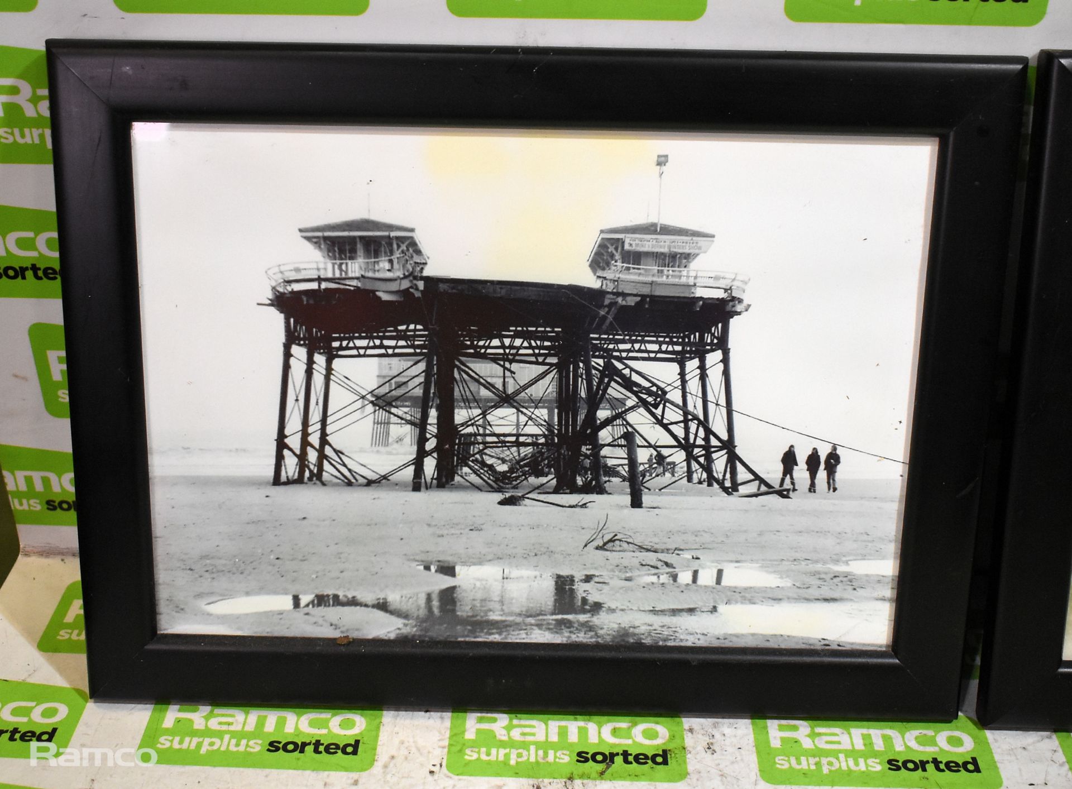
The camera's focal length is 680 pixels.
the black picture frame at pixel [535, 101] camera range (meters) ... 0.319
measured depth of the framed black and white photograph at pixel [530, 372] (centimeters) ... 35.2
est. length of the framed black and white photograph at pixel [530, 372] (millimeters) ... 474
